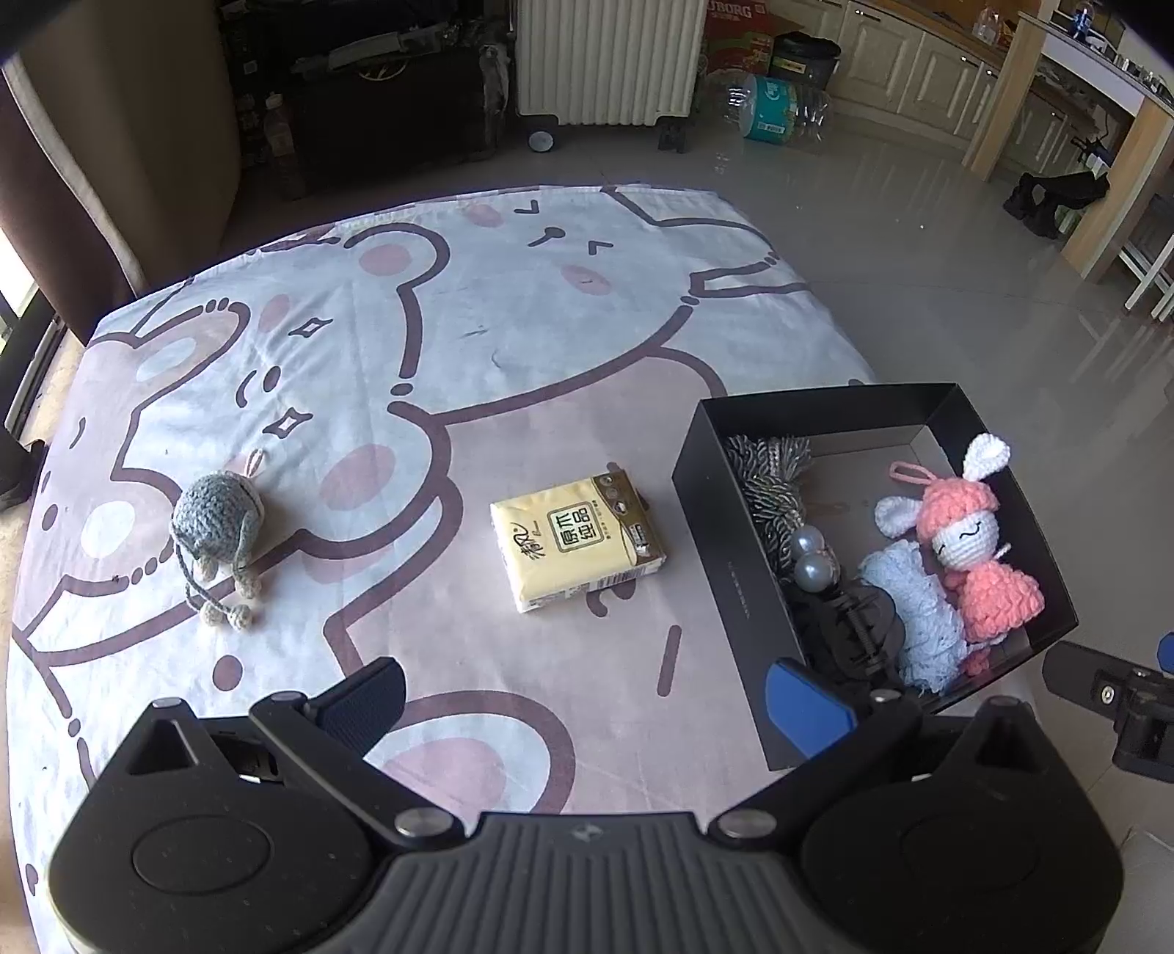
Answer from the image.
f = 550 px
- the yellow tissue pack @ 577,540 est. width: 74 mm
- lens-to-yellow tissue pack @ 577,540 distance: 266 mm
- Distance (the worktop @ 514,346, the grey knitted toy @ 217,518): 223 mm
